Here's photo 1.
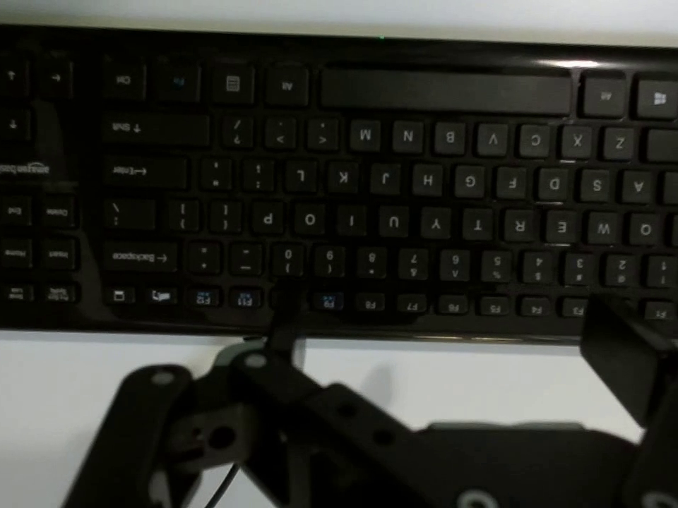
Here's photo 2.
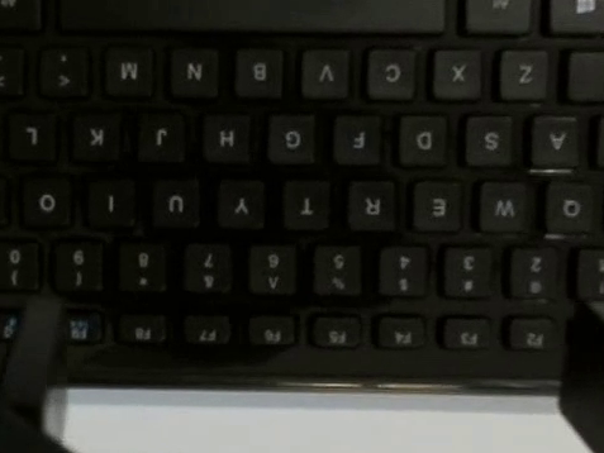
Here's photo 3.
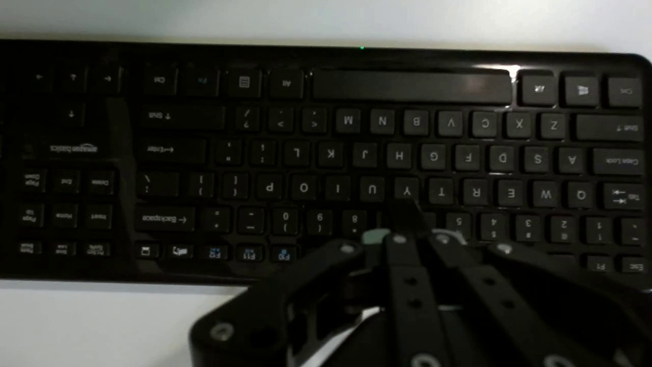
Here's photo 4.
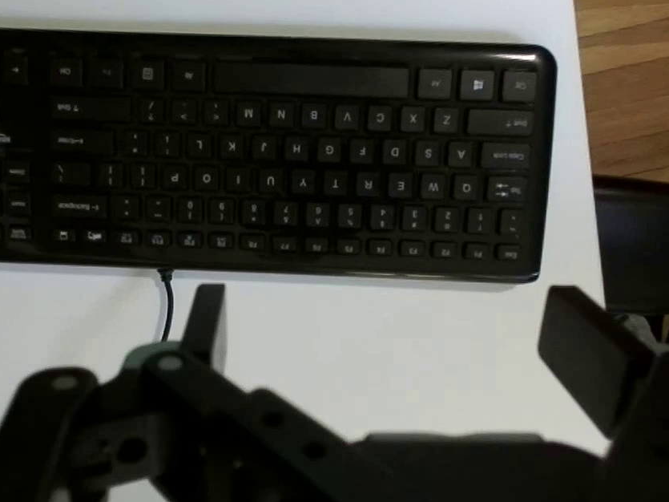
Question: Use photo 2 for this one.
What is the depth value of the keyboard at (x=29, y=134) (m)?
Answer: 0.263

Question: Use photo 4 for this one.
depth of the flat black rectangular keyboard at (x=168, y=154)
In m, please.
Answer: 0.336

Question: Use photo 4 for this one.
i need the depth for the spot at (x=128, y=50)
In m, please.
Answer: 0.330

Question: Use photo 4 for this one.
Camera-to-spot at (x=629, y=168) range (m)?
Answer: 1.172

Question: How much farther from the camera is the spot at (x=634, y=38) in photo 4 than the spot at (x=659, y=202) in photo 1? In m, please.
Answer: 0.886

